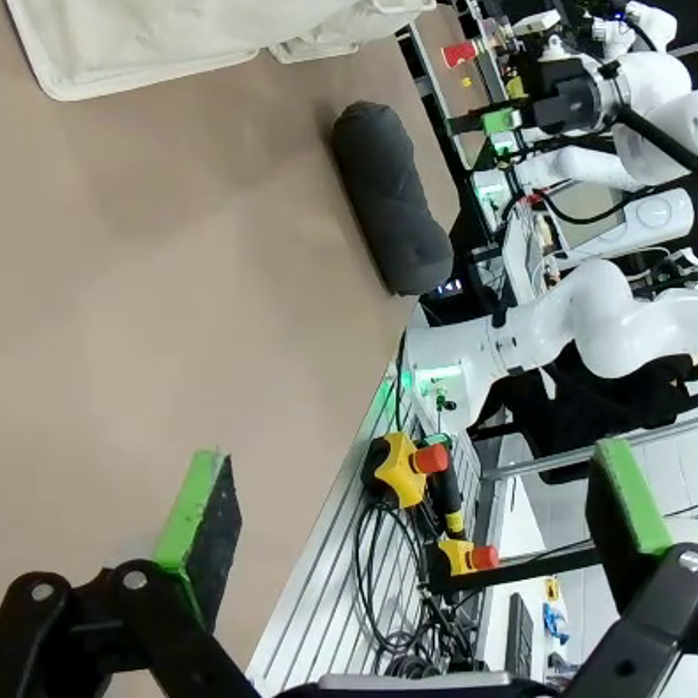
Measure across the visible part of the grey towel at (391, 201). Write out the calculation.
Actual size ≈ 21.2 cm
Edge pixels: (353, 103), (427, 293)
Apparent size = √((427 − 353)² + (293 − 103)²) = 204 px
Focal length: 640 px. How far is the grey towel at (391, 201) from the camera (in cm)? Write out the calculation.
Depth = focal length × actual size / apparent size = 640 × 21.2 / 204 = 66.5 cm
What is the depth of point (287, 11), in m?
0.378
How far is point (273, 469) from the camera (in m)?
0.400
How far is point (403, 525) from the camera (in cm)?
87.9
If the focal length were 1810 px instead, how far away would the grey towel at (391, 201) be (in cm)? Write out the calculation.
Depth = focal length × actual size / apparent size = 1810 × 21.2 / 204 = 188.1 cm
